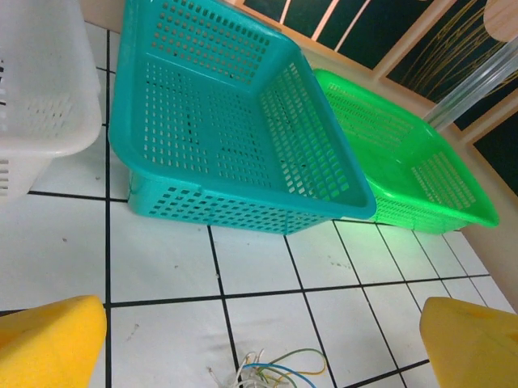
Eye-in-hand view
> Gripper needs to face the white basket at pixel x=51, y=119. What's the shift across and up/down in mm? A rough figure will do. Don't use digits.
Left one hundred fifty-three millimetres / up twenty millimetres.
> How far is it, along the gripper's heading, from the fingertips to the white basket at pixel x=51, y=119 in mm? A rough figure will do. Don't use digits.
One hundred sixty-two millimetres.
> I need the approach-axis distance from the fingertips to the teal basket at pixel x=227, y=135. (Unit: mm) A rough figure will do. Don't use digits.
Three hundred sixty-seven millimetres.
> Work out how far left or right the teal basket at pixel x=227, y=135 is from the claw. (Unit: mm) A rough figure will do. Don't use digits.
Left forty-five millimetres.
